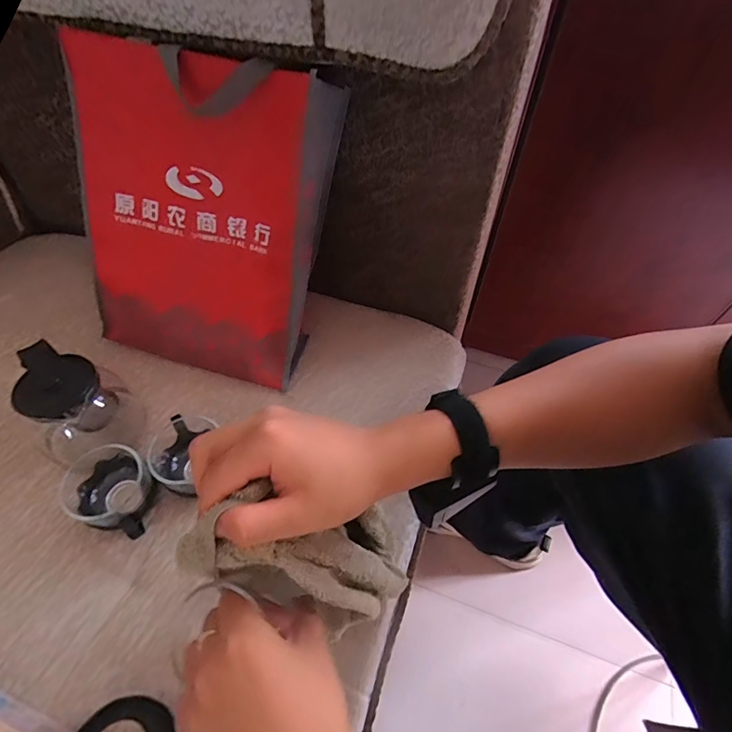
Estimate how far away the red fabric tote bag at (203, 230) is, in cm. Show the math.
Endpoints: (203, 55), (206, 370)
True size ≈ 36.3 cm
Apparent size = √((206 − 203)² + (370 − 55)²) = 315 px
Focal length ≈ 430 px
Distance = focal length × true size / apparent size = 430 × 36.3 / 315 = 49.6 cm
